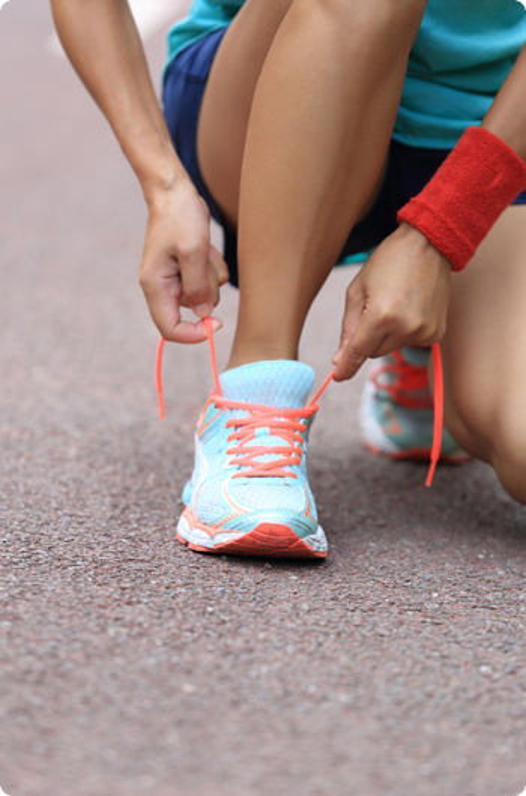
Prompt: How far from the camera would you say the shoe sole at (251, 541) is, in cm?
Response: 79.6 centimeters.

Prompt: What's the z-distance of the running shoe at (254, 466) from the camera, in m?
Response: The camera is 0.831 meters from the running shoe at (254, 466).

